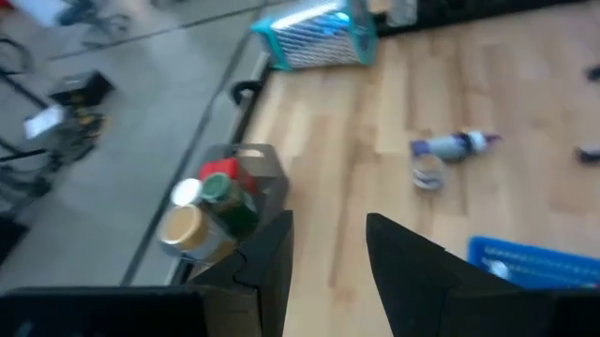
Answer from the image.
[request] gripper to the blue basket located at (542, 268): go left or go right?
[reply] Right
[request] Along the viewing direction, how far away is the blue basket? Roughly is fine. Spell it out.
[reply] Thirty centimetres
